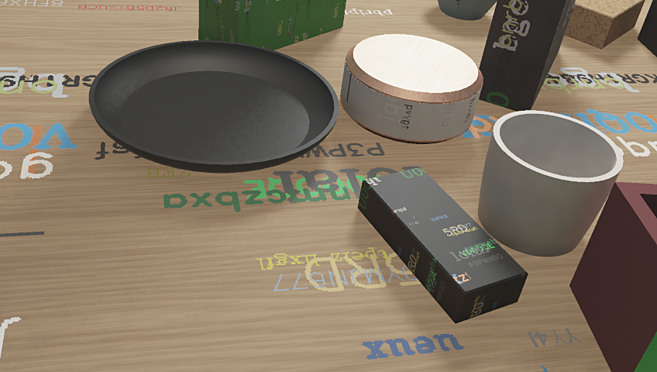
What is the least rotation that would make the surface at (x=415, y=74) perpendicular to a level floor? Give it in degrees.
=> 90
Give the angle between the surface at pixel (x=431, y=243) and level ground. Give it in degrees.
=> 0
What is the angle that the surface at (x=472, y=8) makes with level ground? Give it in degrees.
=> 64
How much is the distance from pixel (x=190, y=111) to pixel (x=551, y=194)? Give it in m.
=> 0.209
